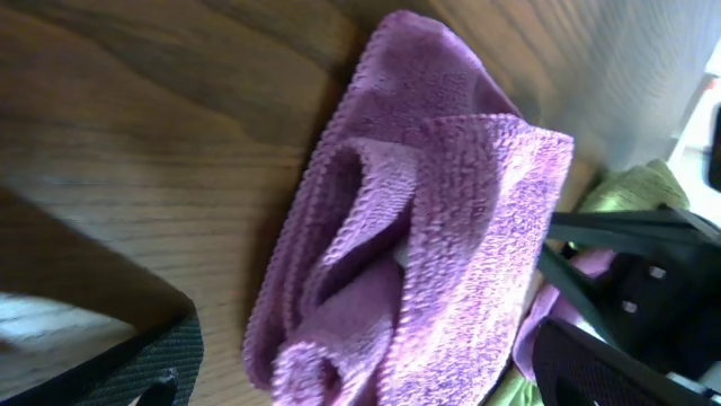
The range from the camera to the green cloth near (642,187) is 34.5 centimetres.
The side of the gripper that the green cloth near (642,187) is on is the right.
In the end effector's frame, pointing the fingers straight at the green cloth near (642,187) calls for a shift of 26.6 centimetres to the right and 6.6 centimetres down.
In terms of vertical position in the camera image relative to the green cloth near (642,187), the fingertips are further down.
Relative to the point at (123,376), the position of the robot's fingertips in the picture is higher.
